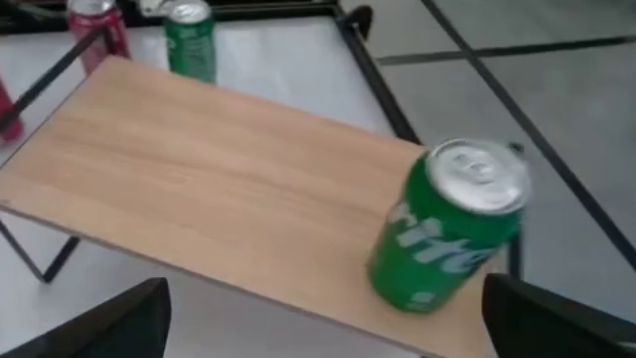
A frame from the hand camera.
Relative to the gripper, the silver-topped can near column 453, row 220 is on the right.
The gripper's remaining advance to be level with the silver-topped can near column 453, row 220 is 0.11 m.
